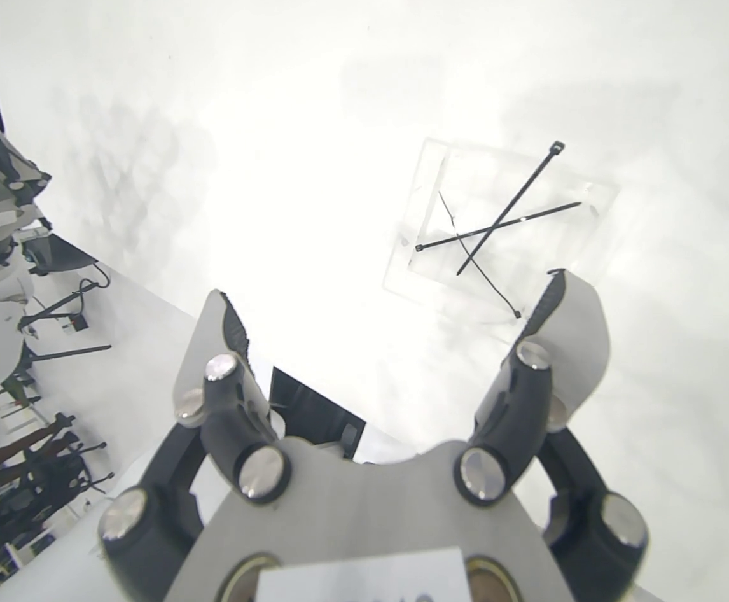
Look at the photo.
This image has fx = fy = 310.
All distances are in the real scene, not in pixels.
1. How far do you reckon the spot at [93, 324] is from the spot at [567, 238]?
roughly 328 cm
2. How far do you reckon the spot at [289, 258] is from the spot at [672, 523]?
roughly 34 cm
3. How far do you reckon the spot at [63, 372] is from the spot at [154, 381]?
roughly 180 cm
4. Need depth of the spot at [672, 523] from the camera.
roughly 19 cm
5. Compute the depth of the spot at [154, 381] in camera coordinates.
roughly 236 cm
6. If I'm looking through this camera, how far away is the spot at [93, 324]?
roughly 247 cm
